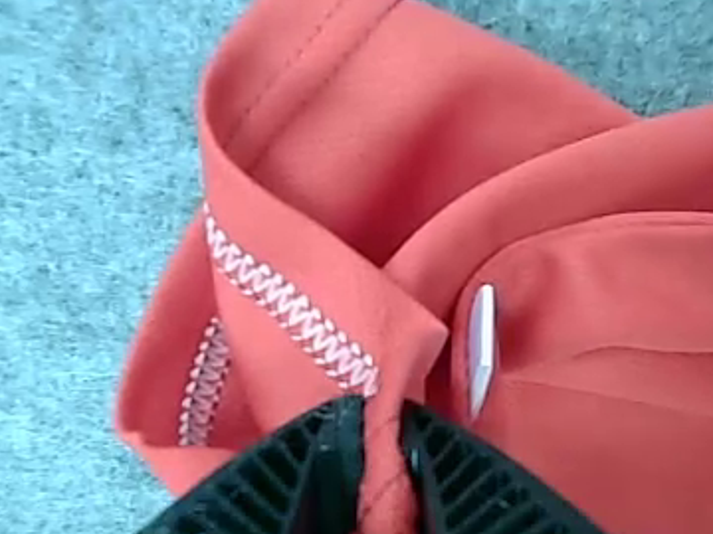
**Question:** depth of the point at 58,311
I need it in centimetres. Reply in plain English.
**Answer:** The depth of the point at 58,311 is 18.3 cm.

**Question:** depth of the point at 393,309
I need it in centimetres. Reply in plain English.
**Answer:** The depth of the point at 393,309 is 13.8 cm.

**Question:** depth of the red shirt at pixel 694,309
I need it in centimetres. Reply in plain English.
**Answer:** The depth of the red shirt at pixel 694,309 is 15.8 cm.

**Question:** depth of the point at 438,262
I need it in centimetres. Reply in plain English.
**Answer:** The depth of the point at 438,262 is 15.3 cm.

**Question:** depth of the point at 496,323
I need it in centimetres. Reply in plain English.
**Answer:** The depth of the point at 496,323 is 15.9 cm.

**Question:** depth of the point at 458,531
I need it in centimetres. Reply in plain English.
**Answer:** The depth of the point at 458,531 is 10.0 cm.

